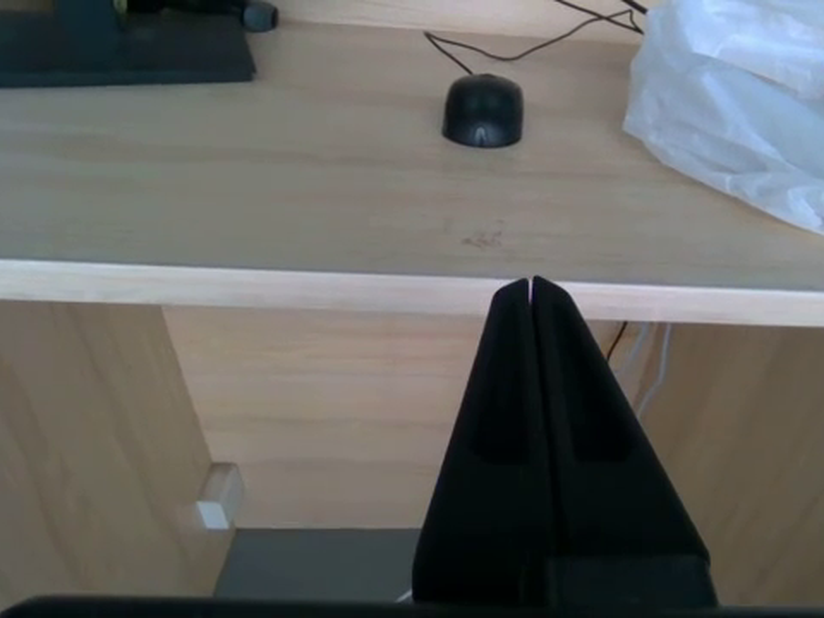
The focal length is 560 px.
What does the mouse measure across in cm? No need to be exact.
5 centimeters
